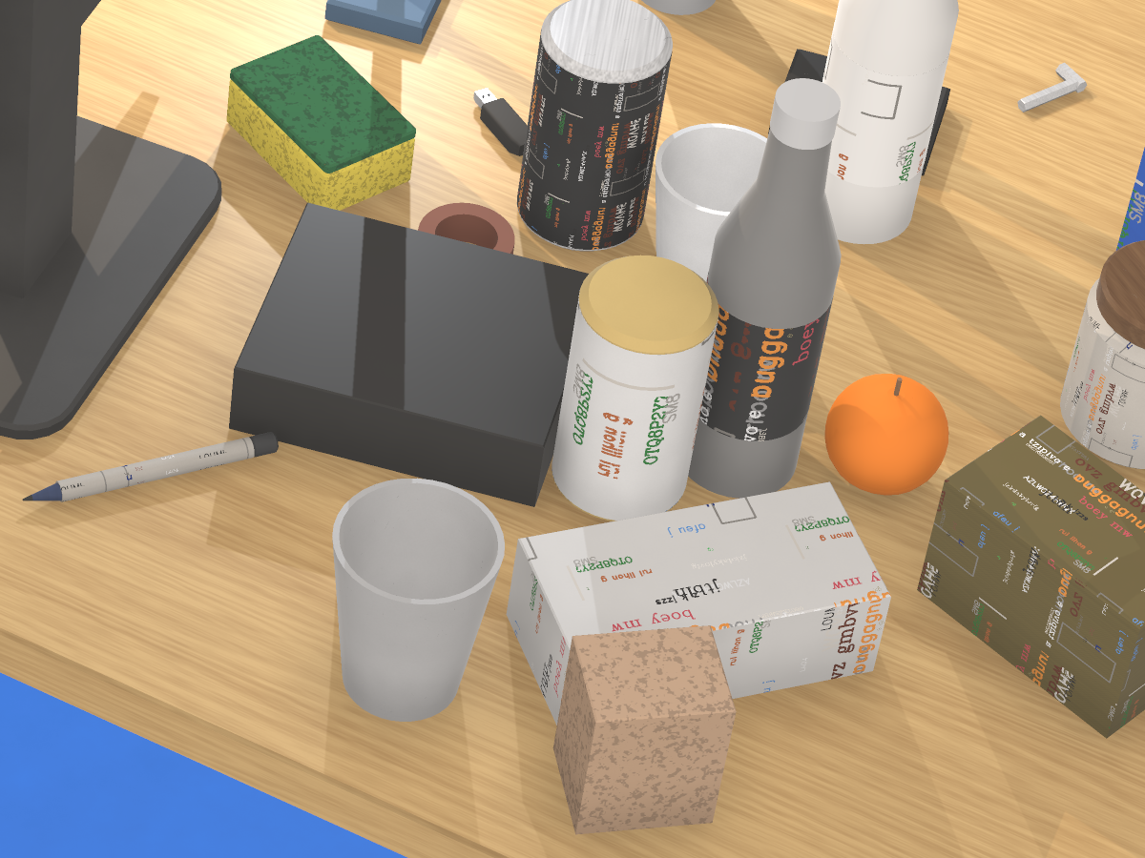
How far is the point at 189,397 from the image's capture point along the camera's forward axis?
2.145 meters

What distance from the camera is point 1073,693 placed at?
2057mm

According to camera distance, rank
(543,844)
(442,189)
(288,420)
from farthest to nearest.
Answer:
(442,189) → (288,420) → (543,844)

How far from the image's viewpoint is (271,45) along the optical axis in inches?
92.01

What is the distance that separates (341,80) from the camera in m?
2.268

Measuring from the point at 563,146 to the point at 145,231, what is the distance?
0.703 ft

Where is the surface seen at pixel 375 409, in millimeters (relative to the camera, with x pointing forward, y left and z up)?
(2099, 94, 9)

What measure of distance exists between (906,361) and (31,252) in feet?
1.450

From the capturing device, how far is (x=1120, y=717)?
2052mm

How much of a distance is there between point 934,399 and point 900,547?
0.242 feet

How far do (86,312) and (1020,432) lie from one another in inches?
18.20

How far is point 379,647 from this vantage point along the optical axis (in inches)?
77.63

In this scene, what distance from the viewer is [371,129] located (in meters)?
2.244

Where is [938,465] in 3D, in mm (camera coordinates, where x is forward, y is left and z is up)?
(2135, -178, -18)

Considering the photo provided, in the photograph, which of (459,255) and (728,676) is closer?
(728,676)

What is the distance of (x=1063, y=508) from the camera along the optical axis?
2.049 m

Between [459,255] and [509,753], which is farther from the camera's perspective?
[459,255]
